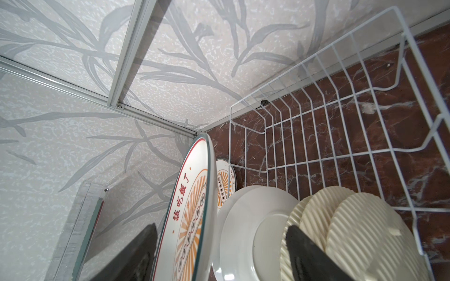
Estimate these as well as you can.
Query: Suppose you drive the end effector forward by 9 cm. Would you still come up short of the plate at (183, 251)? Answer yes or no.
Result: no
Query: Is the dish rack at (299, 123) left or right of the gripper, and by how much?
Result: 19.9 cm right
Query: The plate at (183, 251) right of the gripper? Answer yes or no.
Result: no
Query: If the end effector travels 20 cm straight along where it's pointed, does it stop short of the dish rack at (299, 123)? Answer yes or no.
Result: yes
Query: What vertical offset, in the gripper frame, lies between the plate at (183, 251) and the gripper's approach axis?
Result: 9.4 cm down
